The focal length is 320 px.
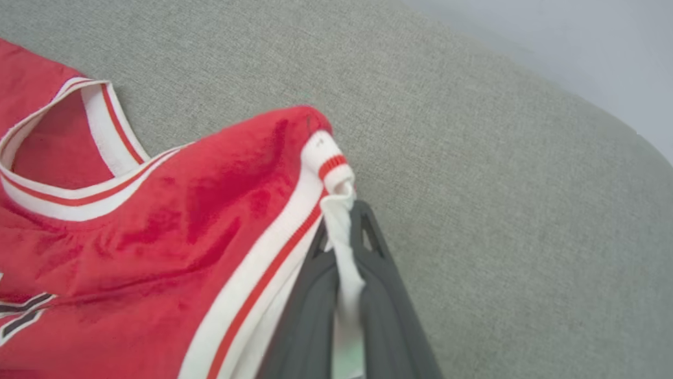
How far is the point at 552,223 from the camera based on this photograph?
0.734 ft

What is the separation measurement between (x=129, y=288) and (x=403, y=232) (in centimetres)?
15.2

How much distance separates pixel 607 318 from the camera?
21.2 cm

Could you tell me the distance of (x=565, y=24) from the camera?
0.375 meters

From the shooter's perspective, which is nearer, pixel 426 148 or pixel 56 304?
pixel 56 304

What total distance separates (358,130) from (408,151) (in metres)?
0.038

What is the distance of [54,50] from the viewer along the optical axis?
204mm

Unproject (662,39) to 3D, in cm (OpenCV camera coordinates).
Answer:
(37.5, -17.3, 33.4)

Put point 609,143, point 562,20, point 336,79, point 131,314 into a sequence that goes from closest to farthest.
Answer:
1. point 131,314
2. point 336,79
3. point 609,143
4. point 562,20

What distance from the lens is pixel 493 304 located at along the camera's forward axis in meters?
0.199

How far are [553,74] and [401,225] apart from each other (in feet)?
1.308

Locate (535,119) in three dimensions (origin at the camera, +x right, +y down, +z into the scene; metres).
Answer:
(0.165, -0.058, 0.254)

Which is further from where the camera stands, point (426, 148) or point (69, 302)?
point (426, 148)

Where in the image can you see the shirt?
(190,208)

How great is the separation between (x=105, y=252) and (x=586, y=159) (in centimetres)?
33.5

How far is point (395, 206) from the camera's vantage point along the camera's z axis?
20.6cm

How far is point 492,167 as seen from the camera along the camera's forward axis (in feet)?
0.750

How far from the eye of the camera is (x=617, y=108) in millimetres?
430
